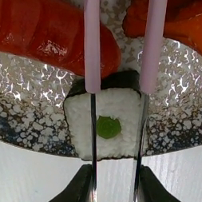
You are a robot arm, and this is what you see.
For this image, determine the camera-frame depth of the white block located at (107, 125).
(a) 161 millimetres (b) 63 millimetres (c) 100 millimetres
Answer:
(a) 161 millimetres
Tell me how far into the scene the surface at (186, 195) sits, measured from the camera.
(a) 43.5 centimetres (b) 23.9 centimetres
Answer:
(b) 23.9 centimetres
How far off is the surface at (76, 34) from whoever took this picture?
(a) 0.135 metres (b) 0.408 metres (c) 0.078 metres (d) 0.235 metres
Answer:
(a) 0.135 metres
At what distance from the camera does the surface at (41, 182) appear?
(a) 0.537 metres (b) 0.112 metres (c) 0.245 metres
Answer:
(c) 0.245 metres
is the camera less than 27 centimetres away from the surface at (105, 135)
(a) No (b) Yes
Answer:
(b) Yes
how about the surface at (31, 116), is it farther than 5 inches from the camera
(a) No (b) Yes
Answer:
(b) Yes
